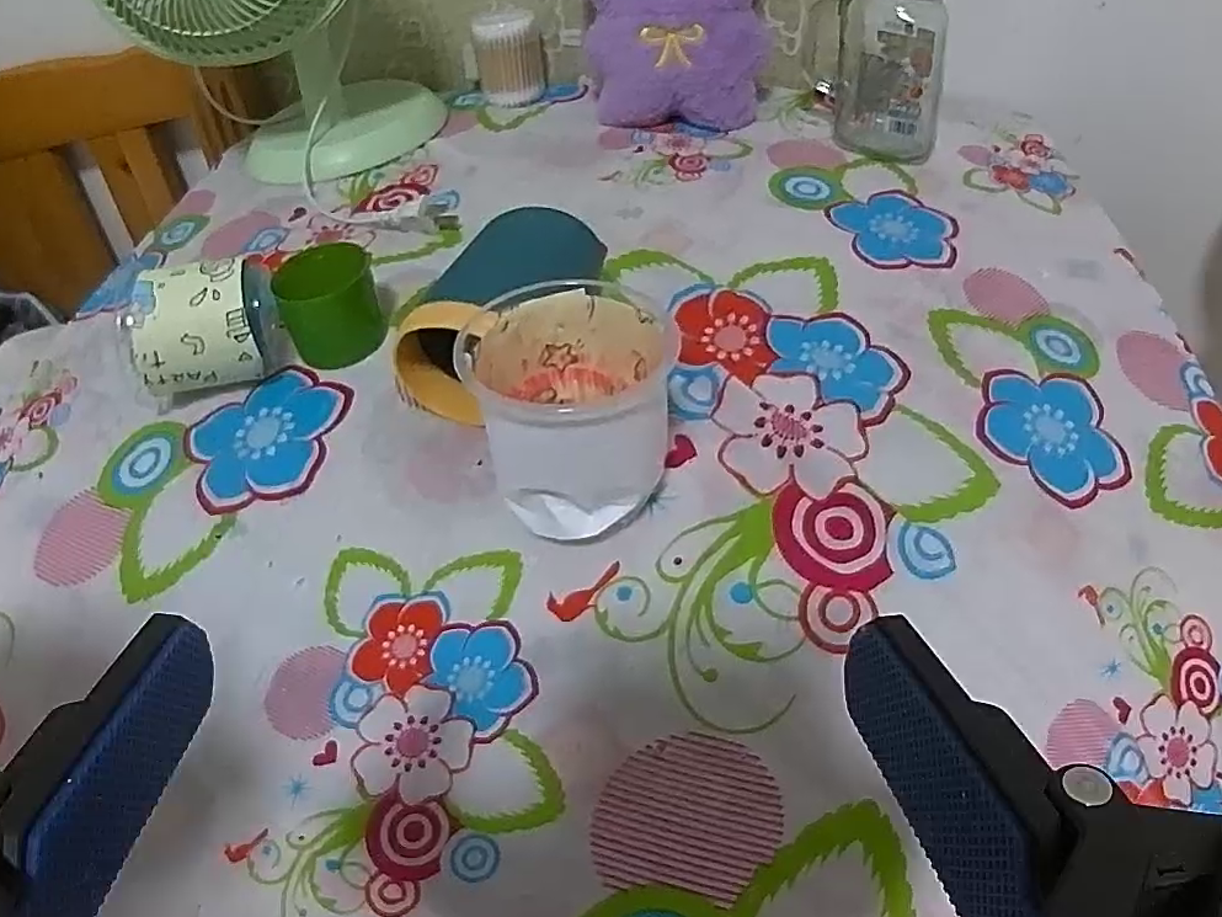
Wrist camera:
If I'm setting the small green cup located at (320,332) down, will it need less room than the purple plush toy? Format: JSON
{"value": "yes"}
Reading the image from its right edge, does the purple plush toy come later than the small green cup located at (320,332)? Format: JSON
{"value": "no"}
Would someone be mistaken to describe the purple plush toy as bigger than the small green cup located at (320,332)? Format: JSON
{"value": "no"}
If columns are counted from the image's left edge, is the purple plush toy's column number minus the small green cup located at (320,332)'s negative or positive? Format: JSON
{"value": "positive"}
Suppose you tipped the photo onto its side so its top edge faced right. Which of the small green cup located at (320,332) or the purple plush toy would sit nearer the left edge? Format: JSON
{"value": "the small green cup"}
